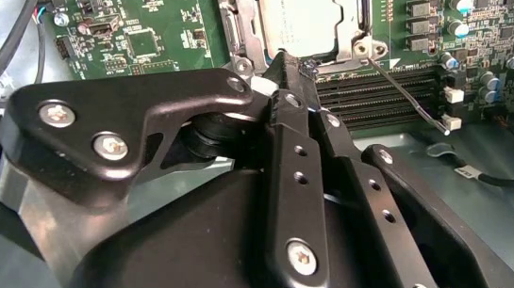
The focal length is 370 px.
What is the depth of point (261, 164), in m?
0.096
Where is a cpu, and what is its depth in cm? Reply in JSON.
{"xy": [300, 13], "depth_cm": 20.6}
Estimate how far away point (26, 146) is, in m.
0.065
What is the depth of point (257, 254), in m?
0.066
